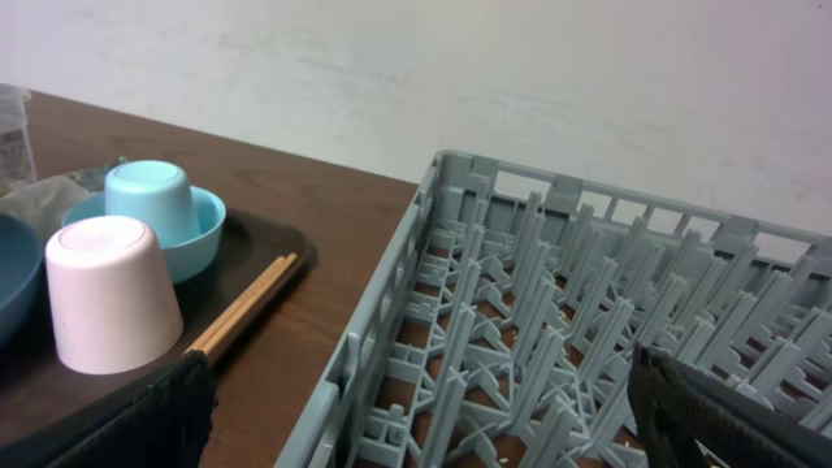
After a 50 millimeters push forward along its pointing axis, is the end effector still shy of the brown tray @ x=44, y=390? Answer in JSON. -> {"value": true}
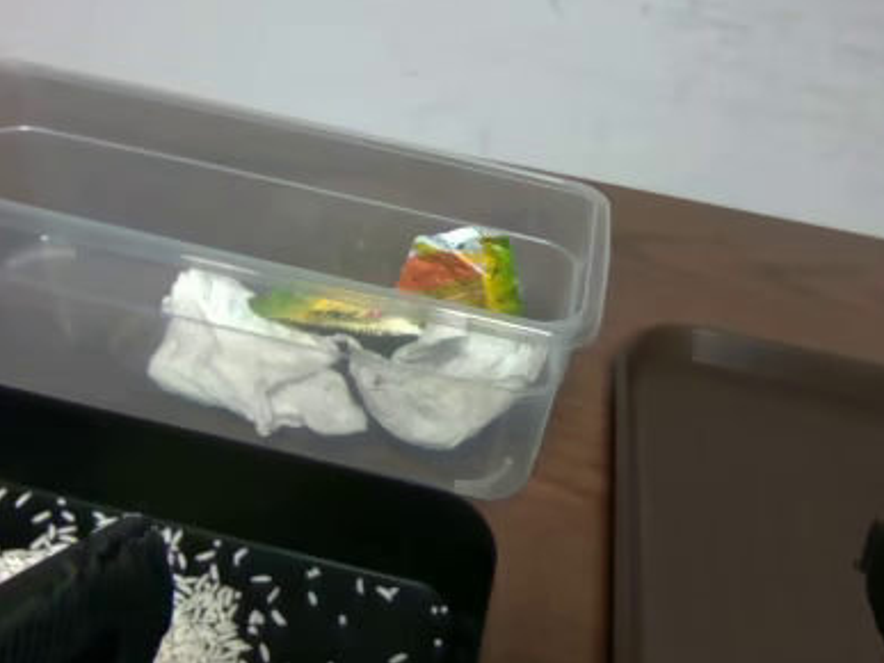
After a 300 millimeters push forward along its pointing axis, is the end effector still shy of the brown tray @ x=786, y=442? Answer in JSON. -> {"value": false}
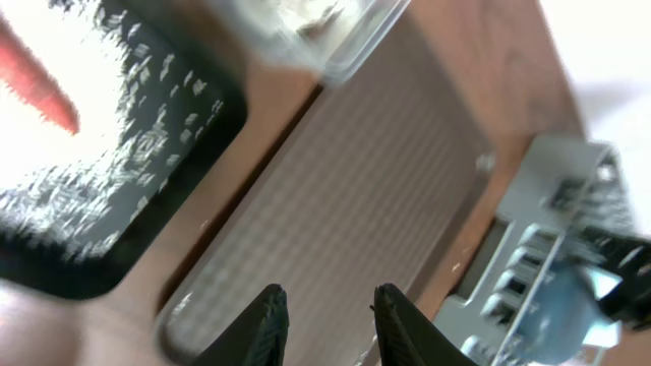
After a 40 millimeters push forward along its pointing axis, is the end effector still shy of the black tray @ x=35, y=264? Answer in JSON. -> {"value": true}
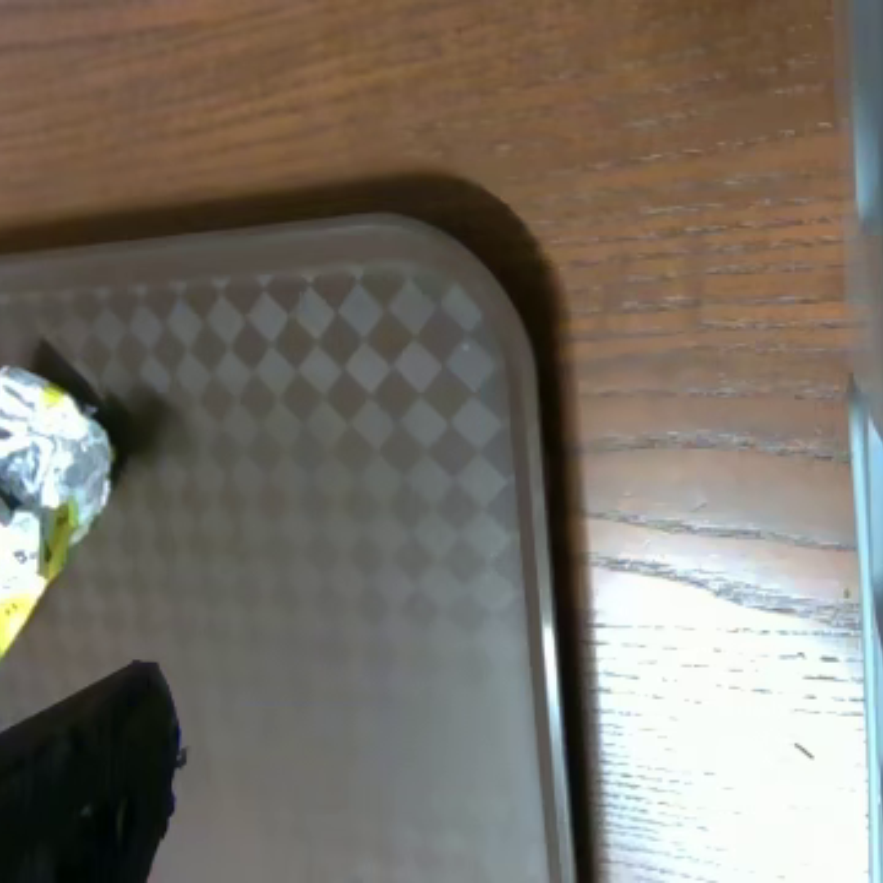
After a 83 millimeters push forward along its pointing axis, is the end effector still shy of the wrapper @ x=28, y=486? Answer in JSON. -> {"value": true}
